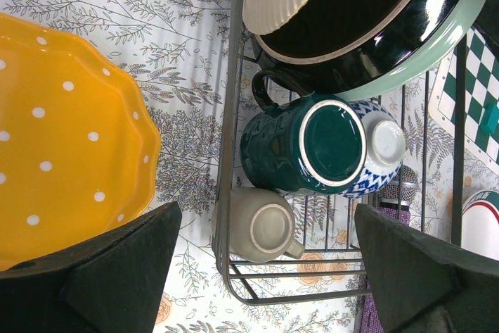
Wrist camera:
If the photo were a map with north at the top, would the teal mug be south of the cup?
no
Picture a shutter sliding up over the image from the bottom. Which gets covered first: the teal mug or the cup?
the cup
For someone behind the camera facing the same way, is the blue-white patterned bowl seen at column 384, row 135 on their left-hand side?
no
